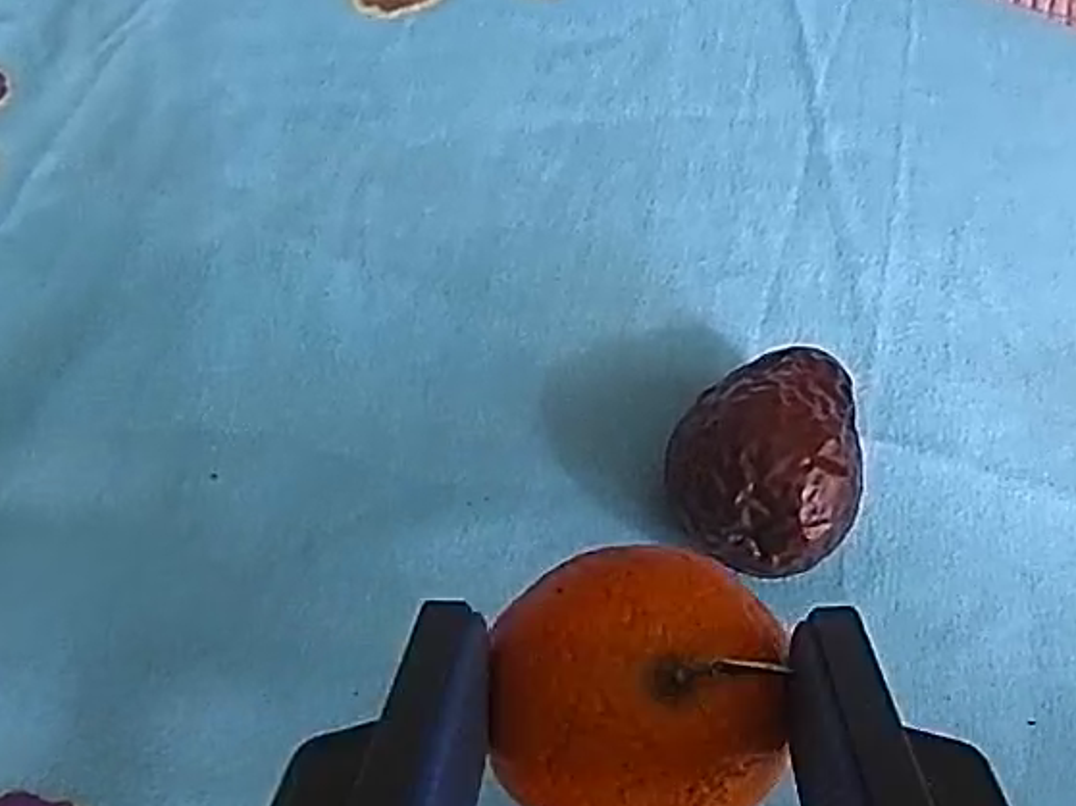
With the wrist camera held in place, toward which side should the dark wrinkled fruit near (770, 449) be moved to centre it horizontally in the image?
left
Is the dark wrinkled fruit near (770, 449) thinner than 3 inches in width?
yes
The orange near (620, 728) is staying where it is; to get the dark wrinkled fruit near (770, 449) there, must it go farther from the camera or closer to it?
closer
With respect to the image's vertical axis, is the dark wrinkled fruit near (770, 449) displaced down or up from the orange near (620, 728)?
up
